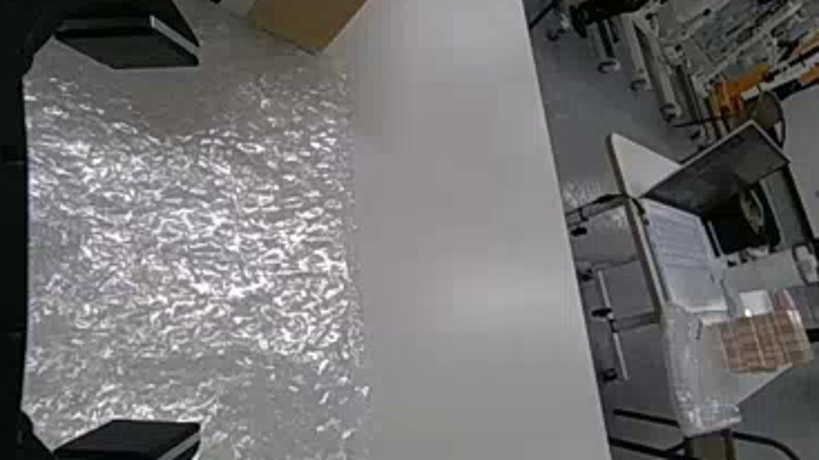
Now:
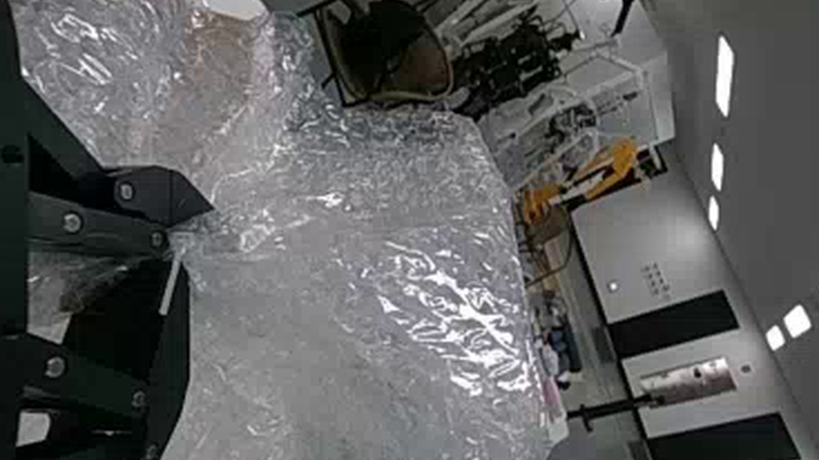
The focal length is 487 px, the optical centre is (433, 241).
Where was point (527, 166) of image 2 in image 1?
[723, 49]
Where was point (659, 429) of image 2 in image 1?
out of view
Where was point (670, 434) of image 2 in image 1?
out of view
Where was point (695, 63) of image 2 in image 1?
out of view
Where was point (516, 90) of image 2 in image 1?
out of view
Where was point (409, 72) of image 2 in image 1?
out of view
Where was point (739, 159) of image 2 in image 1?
out of view
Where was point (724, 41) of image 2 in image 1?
out of view
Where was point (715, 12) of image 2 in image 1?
out of view
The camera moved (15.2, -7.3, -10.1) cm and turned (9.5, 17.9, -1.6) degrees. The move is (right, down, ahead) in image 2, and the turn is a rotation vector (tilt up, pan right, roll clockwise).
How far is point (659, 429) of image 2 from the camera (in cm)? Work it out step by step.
Match in image 1: out of view, so can't triangulate
Depth by eye: about 936.0 cm
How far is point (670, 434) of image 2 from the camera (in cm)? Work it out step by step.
Match in image 1: out of view, so can't triangulate
Depth by eye: about 923.4 cm
